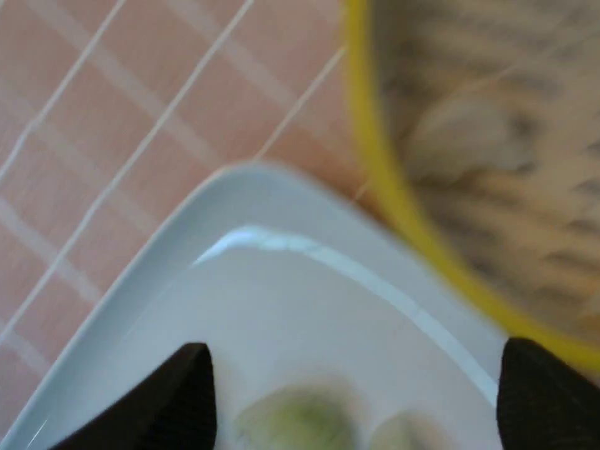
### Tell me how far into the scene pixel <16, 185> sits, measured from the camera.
Roughly 28.1 cm

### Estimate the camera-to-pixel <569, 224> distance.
Roughly 21.4 cm

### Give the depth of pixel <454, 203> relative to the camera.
Roughly 23.0 cm

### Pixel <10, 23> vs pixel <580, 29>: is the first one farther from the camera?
Yes

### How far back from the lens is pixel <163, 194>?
Roughly 26.8 cm

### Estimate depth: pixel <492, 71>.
Roughly 22.3 cm

